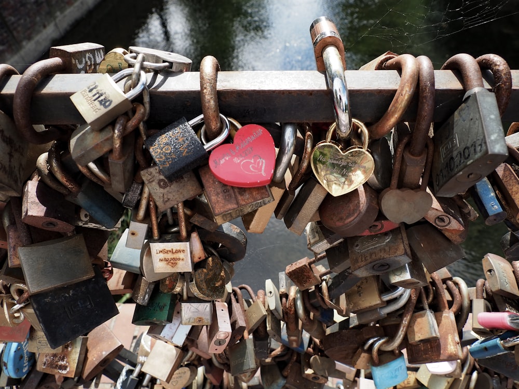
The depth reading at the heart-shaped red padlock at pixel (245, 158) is 45 centimeters.
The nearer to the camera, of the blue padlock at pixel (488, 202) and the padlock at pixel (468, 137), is the padlock.
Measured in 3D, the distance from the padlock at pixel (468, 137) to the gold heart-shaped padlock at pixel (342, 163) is 9 centimeters.
